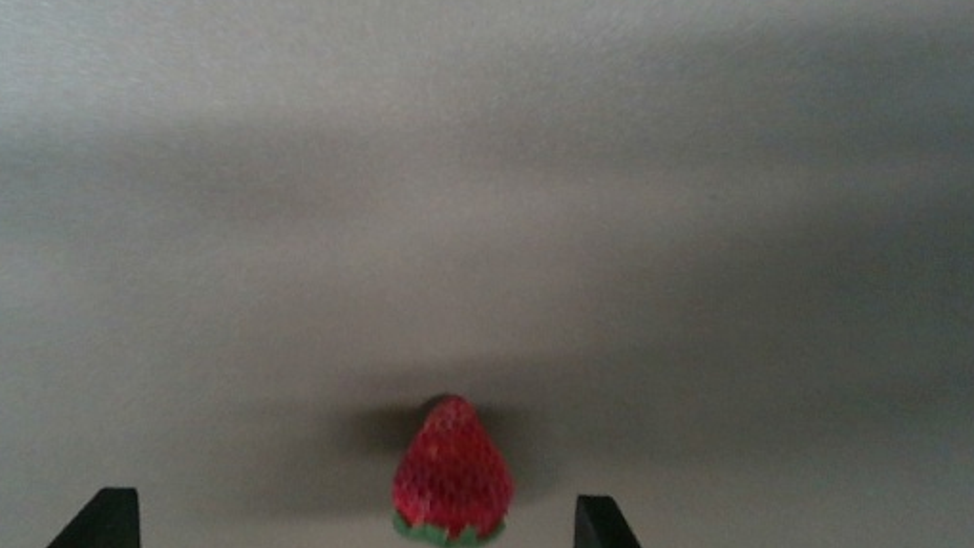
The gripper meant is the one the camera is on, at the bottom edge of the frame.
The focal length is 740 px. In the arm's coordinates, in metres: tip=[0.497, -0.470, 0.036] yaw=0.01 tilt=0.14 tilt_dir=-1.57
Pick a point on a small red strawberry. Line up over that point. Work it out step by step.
Small red strawberry: at (451, 489)
Going straight down, the gripper lands at: (368, 447)
Error right in the image ≈ 0.021 m
Error up in the image ≈ 0.001 m
Image right, in the arm's axes = (cos(yaw), sin(yaw)) = (cos(0.01), sin(0.01)) = (1.000, 0.010)
Image up, in the arm's axes = (-sin(yaw), cos(yaw)) = (-0.010, 1.000)
Move = error right · image right + error up · image up = 0.021 · (1.000, 0.010) + 0.001 · (-0.010, 1.000) = (0.021, 0.001) m
Target = tip + move = (0.497, -0.470) + (0.021, 0.001) = (0.518, -0.469) m
Length of the move = √(0.021² + 0.001²) = 0.021 m
Lined up before the move (within 0.02 m)? 0.021 ≥ 0.02, so no
